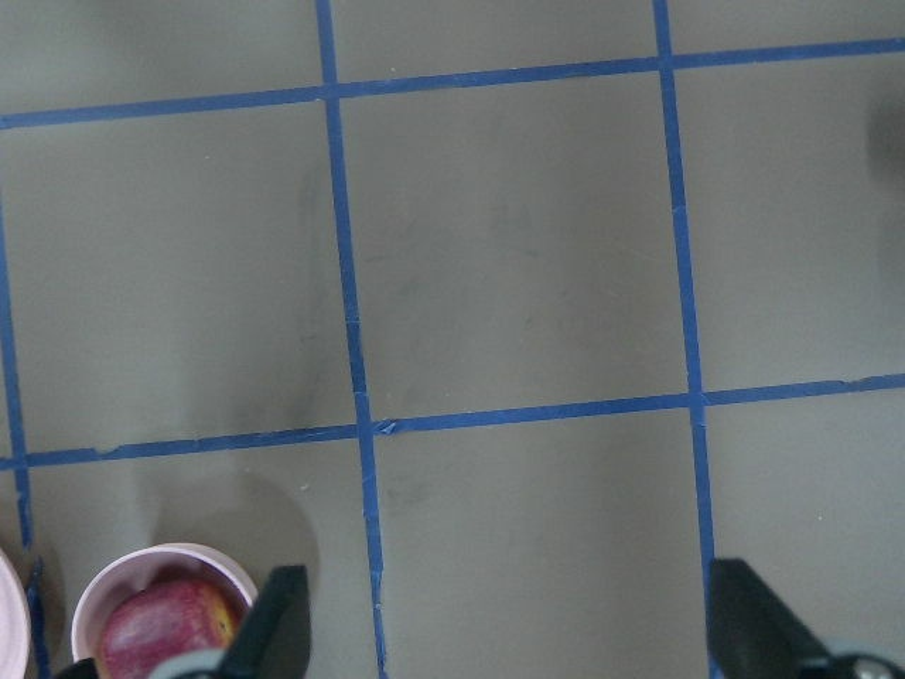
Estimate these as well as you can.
<question>How far ahead of the fingertips is the apple at pixel 174,618, measured along the gripper's pointing direction? A rough figure will do.</question>
<answer>roughly 9 inches</answer>
<question>Is the bowl at pixel 139,569 less than 9 inches away from the gripper tips or not?</question>
<answer>no</answer>
<question>How far do I need to slide sideways to line up with the apple at pixel 174,618? A rough figure will do.</question>
<answer>left by 7 inches</answer>
<question>Along the gripper's own up/down axis, how far is the apple at pixel 174,618 from the gripper's pointing line? A rough figure will do.</question>
<answer>down by 5 inches</answer>
